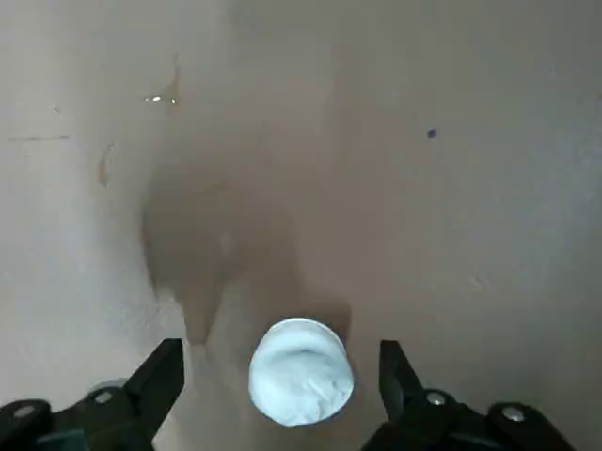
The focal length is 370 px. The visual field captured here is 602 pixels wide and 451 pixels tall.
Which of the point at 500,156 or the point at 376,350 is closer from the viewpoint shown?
the point at 500,156

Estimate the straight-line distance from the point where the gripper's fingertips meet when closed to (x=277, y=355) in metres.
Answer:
0.013

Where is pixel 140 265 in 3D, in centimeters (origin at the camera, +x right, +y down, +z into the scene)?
(-6.8, 1.5, 15.4)

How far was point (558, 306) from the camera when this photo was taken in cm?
15.9

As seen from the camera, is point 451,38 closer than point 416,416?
No

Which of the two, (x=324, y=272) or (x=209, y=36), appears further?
(x=324, y=272)

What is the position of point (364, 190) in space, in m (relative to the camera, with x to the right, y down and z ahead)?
(0.025, -0.016, 0.145)

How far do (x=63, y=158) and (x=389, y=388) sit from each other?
0.149 m

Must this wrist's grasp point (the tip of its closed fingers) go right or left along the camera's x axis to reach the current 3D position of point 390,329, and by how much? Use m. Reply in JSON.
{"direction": "right", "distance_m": 0.047}

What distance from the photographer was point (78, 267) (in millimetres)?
154

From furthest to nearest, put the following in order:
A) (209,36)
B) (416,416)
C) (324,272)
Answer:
1. (324,272)
2. (209,36)
3. (416,416)

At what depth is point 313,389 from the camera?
0.472ft

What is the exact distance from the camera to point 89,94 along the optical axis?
0.135 meters

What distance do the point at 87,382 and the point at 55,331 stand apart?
0.095 feet

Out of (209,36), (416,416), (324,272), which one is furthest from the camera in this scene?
(324,272)

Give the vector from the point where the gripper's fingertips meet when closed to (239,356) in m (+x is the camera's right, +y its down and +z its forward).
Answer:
(-0.021, 0.007, 0.010)

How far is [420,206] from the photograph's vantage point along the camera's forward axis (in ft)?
0.482

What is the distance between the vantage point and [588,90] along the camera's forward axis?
0.443ft

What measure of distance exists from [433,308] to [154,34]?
0.155 metres

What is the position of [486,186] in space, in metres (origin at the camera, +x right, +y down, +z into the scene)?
(0.073, -0.018, 0.145)

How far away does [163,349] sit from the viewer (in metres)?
0.129

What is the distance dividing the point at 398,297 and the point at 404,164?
2.24 inches

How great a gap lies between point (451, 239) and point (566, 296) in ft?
0.195

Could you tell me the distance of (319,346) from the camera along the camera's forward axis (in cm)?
14.3

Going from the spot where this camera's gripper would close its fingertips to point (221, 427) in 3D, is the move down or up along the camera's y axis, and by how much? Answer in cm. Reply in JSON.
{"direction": "down", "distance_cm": 4.5}

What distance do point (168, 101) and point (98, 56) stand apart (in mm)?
29

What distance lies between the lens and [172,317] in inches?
6.30
